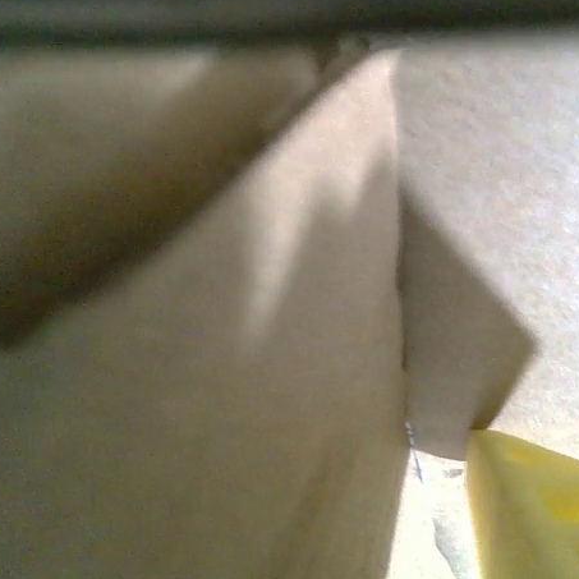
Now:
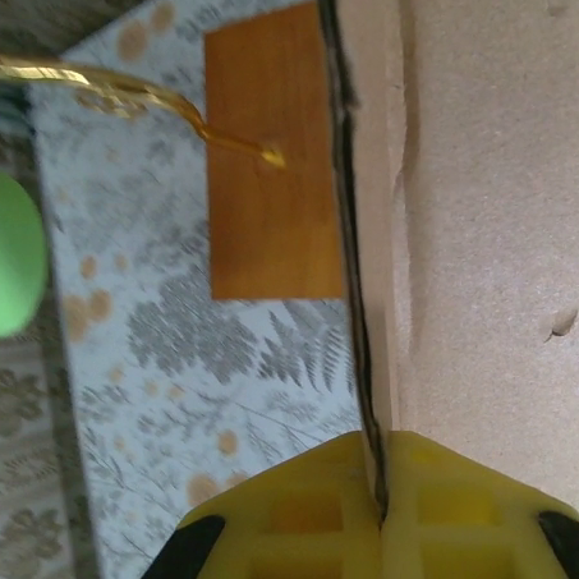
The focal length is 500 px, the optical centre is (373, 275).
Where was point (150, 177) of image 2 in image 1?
out of view
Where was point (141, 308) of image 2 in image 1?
out of view
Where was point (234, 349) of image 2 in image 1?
out of view
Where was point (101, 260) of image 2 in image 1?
out of view
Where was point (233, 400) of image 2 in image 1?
out of view
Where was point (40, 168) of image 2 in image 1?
out of view
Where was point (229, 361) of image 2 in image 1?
out of view
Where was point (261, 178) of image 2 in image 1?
out of view
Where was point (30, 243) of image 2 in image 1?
out of view
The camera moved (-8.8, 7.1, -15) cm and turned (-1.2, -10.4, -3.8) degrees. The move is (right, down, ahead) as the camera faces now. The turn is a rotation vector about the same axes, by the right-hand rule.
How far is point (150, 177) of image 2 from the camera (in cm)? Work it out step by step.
Same point in image 1: out of view, so can't triangulate
Depth by eye ≈ 43.8 cm
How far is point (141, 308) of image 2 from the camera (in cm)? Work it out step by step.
Same point in image 1: out of view, so can't triangulate
Depth by eye ≈ 44.4 cm
